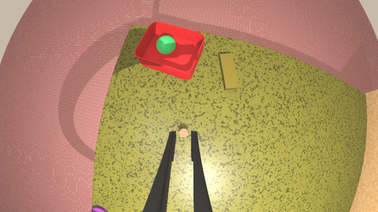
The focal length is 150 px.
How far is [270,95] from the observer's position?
0.495 metres

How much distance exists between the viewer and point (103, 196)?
0.443 meters

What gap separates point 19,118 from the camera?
117.0 centimetres

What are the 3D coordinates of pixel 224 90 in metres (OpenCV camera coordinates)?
(0.117, -0.052, 0.500)

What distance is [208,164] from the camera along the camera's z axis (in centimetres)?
46.3

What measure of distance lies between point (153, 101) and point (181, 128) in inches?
4.92

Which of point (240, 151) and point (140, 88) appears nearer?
point (240, 151)

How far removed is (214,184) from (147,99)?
1.188 feet

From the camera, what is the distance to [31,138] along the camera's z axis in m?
1.128

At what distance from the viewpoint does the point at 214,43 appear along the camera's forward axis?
20.81 inches

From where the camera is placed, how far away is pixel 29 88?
1.231m

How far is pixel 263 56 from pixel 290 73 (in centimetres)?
13.6

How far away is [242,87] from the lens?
0.501m

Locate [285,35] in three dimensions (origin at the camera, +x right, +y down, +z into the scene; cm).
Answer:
(102.7, -75.1, 127.2)

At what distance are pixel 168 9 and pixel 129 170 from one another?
1.480 m

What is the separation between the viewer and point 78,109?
1.175 meters

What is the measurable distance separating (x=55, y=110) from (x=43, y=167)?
717 millimetres

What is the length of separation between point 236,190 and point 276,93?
0.372 meters

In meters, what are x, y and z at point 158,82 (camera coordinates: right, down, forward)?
(-0.103, -0.081, 0.507)
